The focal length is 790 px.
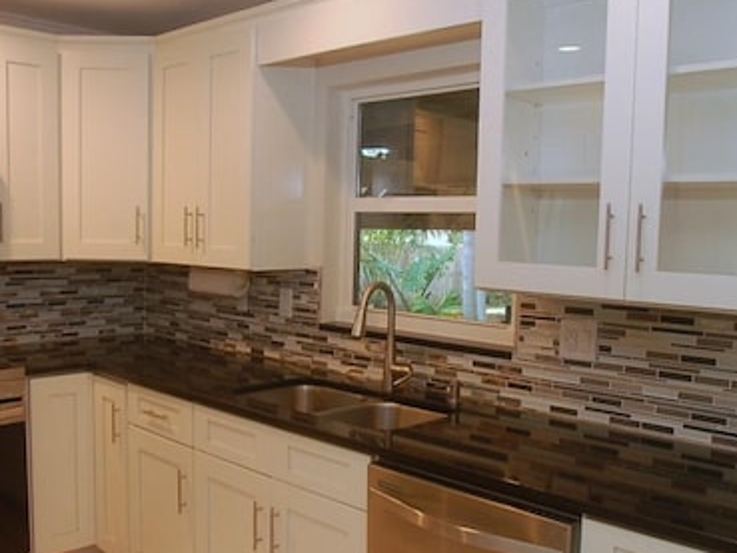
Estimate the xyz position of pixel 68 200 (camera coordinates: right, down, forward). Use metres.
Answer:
(-1.22, -0.31, 3.10)

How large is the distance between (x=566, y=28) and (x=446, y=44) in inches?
20.3

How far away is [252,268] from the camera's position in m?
2.85

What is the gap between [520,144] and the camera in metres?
2.23

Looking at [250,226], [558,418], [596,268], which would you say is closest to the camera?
[596,268]

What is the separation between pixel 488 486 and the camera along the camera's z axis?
1833 millimetres

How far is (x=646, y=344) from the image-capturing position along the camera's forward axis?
7.41ft

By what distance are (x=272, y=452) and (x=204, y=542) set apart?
1.68 ft

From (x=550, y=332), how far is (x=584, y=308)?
0.13 m

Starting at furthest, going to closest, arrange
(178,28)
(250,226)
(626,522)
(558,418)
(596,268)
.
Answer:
(178,28)
(250,226)
(558,418)
(596,268)
(626,522)

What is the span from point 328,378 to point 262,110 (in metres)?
1.01

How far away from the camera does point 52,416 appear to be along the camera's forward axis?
2.90 meters

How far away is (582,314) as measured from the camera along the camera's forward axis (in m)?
2.37

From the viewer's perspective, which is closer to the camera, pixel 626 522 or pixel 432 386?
pixel 626 522

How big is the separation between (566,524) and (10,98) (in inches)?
98.4

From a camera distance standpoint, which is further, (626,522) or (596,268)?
(596,268)

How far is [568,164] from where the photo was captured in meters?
2.23

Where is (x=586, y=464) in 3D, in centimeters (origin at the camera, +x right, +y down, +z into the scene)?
(52, 46, 196)

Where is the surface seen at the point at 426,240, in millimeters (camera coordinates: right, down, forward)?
(203, -128, 2898)

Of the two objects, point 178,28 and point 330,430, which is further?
point 178,28

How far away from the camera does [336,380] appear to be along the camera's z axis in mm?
2880

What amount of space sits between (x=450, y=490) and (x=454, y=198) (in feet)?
3.87

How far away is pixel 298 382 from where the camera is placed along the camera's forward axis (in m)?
2.89
